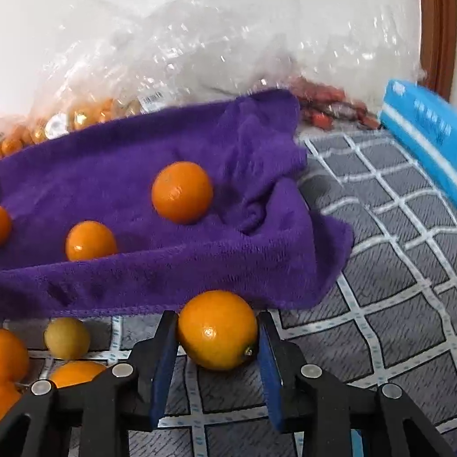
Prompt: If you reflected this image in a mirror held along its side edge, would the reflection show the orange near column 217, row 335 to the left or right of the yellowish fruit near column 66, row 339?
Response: left

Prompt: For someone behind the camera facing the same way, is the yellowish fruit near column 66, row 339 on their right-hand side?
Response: no

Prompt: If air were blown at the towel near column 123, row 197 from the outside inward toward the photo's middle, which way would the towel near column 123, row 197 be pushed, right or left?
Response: right

